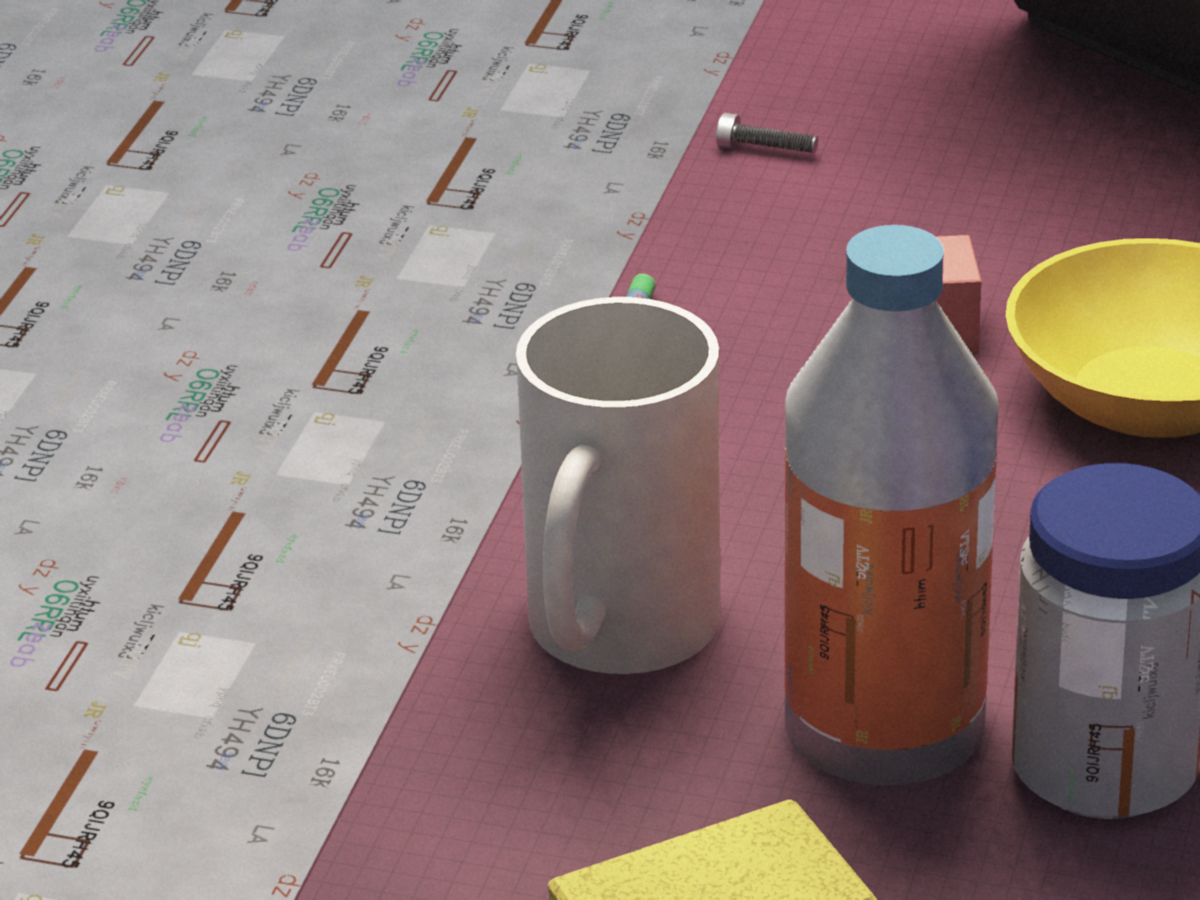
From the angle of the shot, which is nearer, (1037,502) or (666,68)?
(1037,502)

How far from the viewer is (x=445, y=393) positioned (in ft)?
8.731

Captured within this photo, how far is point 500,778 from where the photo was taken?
4.047 feet

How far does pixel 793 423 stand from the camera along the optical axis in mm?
1172

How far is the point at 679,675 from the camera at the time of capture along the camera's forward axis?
127.7 centimetres

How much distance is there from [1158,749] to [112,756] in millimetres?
1243

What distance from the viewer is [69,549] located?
98.98 inches

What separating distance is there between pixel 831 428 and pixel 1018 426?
254 millimetres

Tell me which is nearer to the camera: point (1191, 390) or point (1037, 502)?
point (1037, 502)

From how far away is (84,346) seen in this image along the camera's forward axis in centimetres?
272.5

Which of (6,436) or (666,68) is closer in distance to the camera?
(6,436)

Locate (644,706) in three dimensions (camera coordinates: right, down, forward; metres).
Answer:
(0.015, 0.087, 1.263)

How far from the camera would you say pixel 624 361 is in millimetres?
1283

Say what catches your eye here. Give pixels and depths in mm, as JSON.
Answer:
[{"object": "jar", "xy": [1109, 642], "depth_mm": 1161}, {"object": "mug", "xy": [621, 483], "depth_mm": 1234}]

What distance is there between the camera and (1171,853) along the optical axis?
1193 millimetres

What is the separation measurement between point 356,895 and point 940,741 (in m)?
0.198

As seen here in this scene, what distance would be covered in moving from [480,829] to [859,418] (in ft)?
0.618

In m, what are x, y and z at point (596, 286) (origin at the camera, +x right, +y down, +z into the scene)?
(-0.003, -0.122, 2.776)
